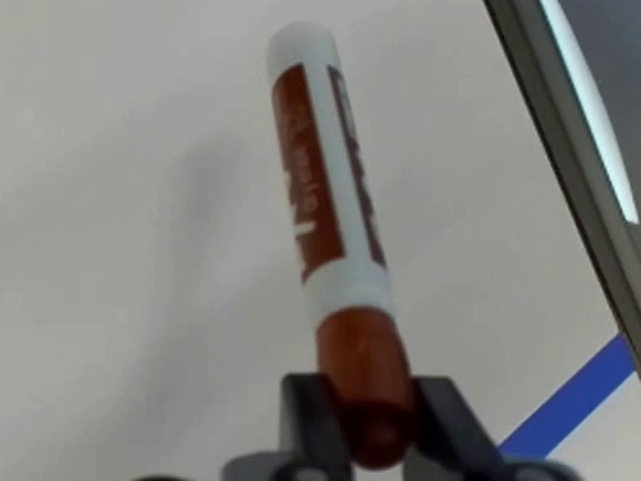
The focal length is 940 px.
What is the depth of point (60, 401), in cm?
32.8
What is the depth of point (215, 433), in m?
0.36
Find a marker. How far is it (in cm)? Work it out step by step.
Location: (332, 212)
Endpoints: (300, 254), (379, 237)
Size in pixels = √((379 - 300)² + (254 - 237)²) = 81 px
Actual size ≈ 1.6 cm
Distance = focal length · actual size / size in pixels = 940 · 1.6 / 81 = 18.6 cm
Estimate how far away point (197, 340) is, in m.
0.35
